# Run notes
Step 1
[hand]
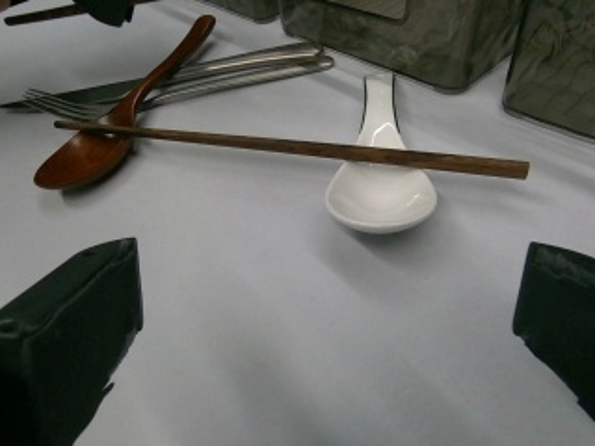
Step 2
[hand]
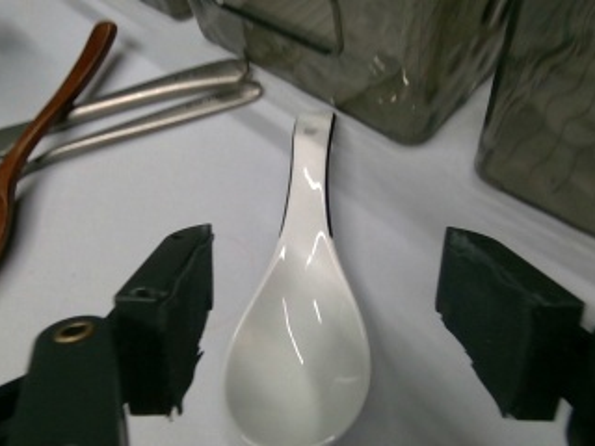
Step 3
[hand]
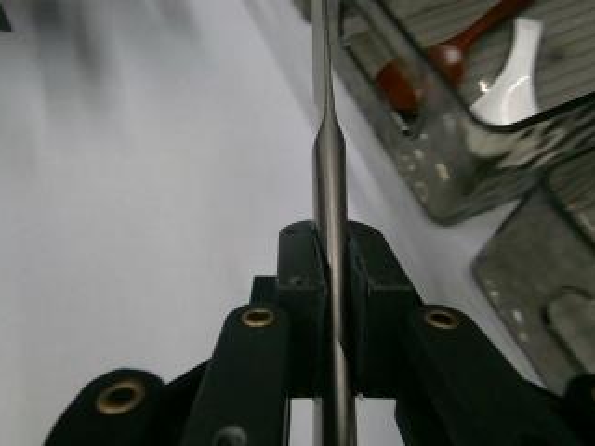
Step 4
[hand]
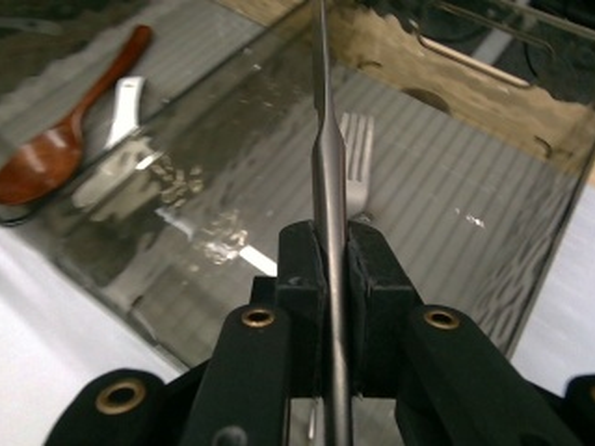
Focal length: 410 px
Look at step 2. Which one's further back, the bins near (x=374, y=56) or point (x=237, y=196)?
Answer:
point (x=237, y=196)
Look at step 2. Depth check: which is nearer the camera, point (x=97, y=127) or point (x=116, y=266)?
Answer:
point (x=116, y=266)
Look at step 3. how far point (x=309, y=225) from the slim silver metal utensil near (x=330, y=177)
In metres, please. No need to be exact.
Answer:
0.02
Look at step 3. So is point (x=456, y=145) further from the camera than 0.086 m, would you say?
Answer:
yes
